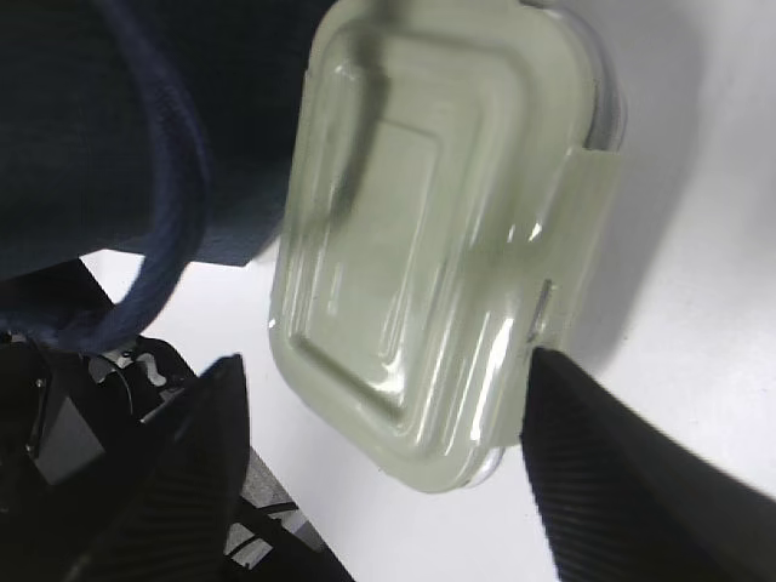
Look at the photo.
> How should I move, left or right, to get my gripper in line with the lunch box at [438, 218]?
right
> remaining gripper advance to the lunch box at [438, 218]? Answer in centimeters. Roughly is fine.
6
